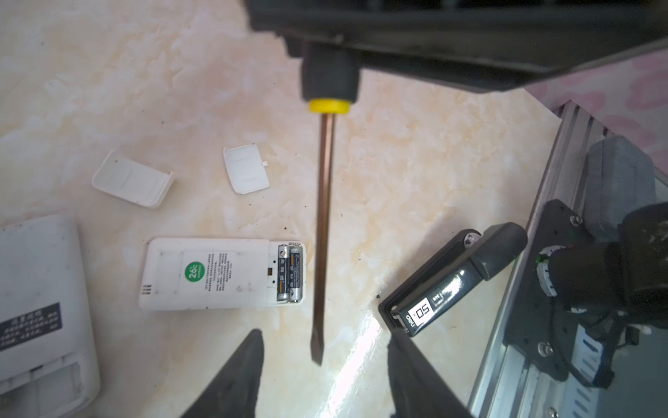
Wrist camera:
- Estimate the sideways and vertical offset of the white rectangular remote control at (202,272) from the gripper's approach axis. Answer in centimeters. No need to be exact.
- The gripper should go 10 centimeters to the left and 4 centimeters down.
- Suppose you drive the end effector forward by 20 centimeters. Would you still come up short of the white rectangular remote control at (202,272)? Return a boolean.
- False
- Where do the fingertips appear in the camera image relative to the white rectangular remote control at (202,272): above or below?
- The fingertips appear below the white rectangular remote control at (202,272) in the camera image.
